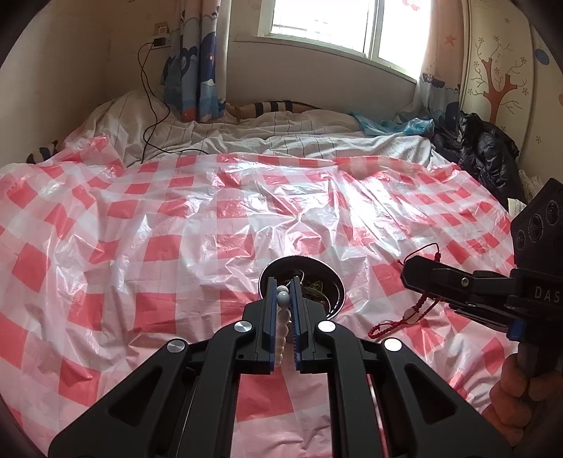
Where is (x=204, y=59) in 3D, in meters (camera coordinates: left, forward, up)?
(0.274, 0.573, 0.621)

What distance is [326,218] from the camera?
15.71 inches

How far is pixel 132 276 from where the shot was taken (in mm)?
239

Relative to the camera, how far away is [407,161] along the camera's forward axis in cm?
64.4

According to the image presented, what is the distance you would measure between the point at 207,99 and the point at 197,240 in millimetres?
640

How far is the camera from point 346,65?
2.780 ft

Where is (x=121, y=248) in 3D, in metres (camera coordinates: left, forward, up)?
(0.242, 0.267, -0.029)

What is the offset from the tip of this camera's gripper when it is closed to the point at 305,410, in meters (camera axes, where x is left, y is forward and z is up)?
(-0.025, 0.024, -0.139)

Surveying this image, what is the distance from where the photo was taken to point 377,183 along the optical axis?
0.545 m

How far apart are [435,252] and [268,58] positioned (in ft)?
3.291

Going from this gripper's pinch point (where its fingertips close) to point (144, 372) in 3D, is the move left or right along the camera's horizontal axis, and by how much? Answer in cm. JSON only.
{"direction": "left", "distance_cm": 4.4}

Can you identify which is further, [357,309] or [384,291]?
[384,291]

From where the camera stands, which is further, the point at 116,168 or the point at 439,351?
the point at 116,168

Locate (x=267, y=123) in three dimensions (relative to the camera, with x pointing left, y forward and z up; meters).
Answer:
(0.047, 0.786, 0.418)

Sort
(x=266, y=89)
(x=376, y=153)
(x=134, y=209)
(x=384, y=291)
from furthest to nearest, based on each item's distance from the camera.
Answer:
(x=266, y=89) → (x=376, y=153) → (x=134, y=209) → (x=384, y=291)

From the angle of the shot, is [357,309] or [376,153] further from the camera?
[376,153]

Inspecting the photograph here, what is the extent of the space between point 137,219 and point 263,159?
1.207 feet

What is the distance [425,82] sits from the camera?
831 millimetres

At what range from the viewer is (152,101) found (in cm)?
58.8

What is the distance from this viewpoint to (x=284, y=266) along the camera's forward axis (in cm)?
26.4

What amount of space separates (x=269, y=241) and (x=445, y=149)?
3.396ft

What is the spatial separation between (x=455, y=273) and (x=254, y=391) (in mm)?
198

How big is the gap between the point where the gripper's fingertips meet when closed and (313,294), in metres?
0.141

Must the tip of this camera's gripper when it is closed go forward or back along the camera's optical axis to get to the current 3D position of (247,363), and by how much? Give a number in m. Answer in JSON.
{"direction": "back", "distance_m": 0.065}

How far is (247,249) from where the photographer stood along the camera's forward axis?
322mm

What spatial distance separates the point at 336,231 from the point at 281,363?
0.794 feet

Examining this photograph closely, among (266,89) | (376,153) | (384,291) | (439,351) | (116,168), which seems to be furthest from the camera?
(266,89)
